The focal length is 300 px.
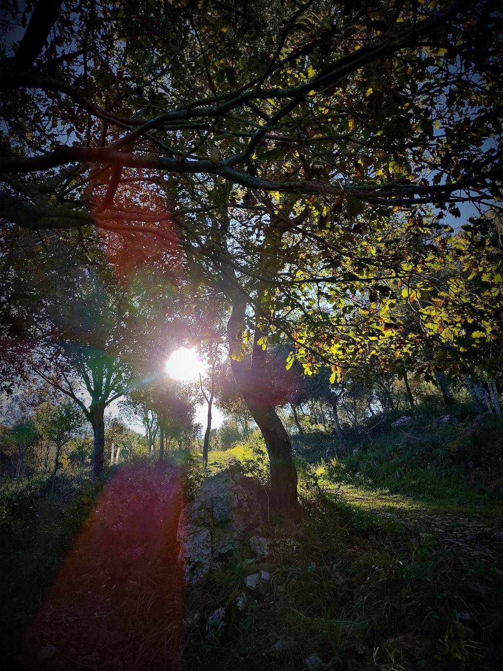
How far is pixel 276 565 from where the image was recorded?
4672 mm

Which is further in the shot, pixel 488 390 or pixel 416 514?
pixel 488 390

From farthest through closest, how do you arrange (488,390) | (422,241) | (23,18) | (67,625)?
1. (488,390)
2. (422,241)
3. (67,625)
4. (23,18)

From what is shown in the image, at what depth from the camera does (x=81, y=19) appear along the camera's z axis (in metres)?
3.39

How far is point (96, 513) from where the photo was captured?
6.37m

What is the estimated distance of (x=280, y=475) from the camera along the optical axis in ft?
21.1

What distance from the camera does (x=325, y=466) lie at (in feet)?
50.4

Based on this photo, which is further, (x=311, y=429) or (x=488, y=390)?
(x=311, y=429)

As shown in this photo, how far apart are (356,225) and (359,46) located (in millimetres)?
1945

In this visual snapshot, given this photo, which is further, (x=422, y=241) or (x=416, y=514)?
(x=416, y=514)

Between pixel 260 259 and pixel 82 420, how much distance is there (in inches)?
826

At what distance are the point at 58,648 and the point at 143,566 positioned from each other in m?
1.67

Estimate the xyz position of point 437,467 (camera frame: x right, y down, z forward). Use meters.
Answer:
(6.96, 4.94, 11.17)

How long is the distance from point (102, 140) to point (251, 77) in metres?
1.64

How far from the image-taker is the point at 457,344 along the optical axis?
4301mm

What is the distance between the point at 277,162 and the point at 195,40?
2236 millimetres

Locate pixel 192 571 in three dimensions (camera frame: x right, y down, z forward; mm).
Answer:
(-939, 3774, 4781)

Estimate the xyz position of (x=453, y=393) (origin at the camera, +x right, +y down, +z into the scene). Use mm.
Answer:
(15460, 4425, 22828)

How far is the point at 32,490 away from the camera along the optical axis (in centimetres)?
1341

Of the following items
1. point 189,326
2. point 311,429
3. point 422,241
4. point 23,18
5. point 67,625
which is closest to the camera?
point 23,18

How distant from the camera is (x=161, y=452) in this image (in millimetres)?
20594

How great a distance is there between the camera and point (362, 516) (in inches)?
235

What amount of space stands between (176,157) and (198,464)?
1212cm
